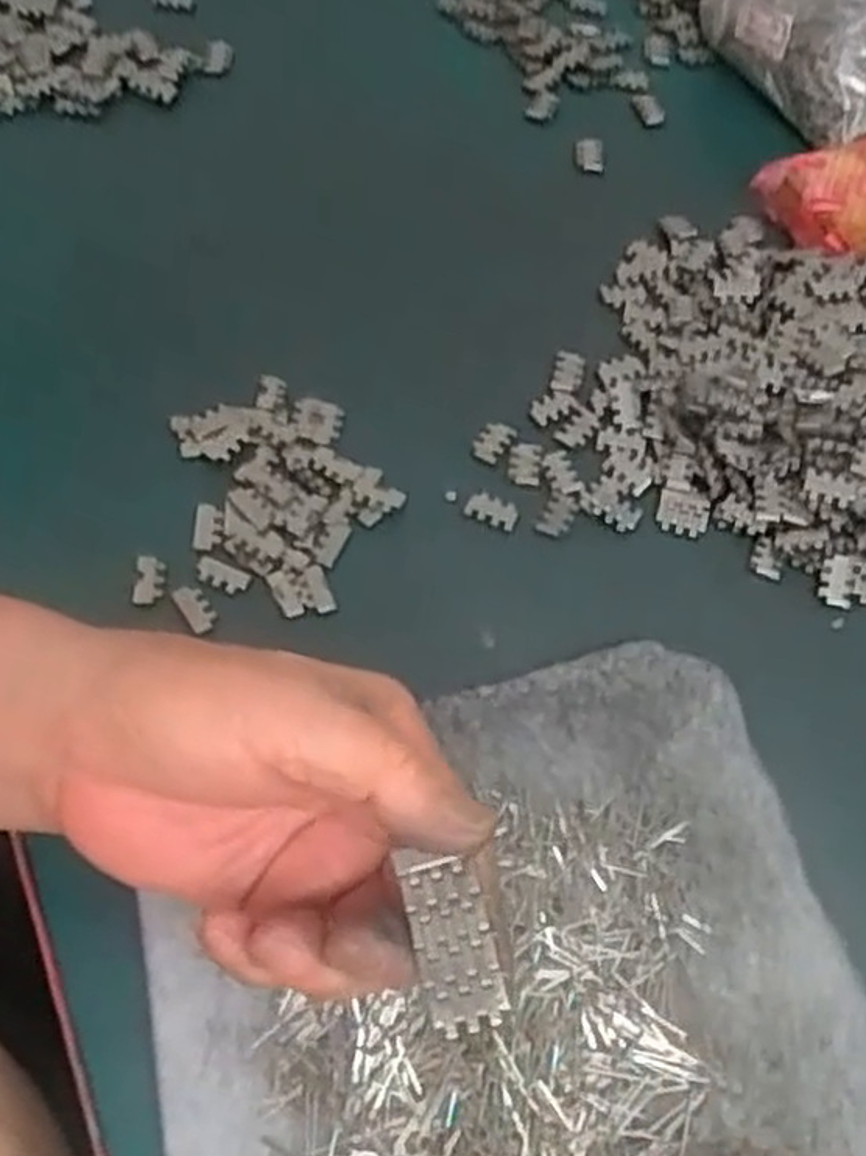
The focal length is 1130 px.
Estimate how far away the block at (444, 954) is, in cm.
27.8
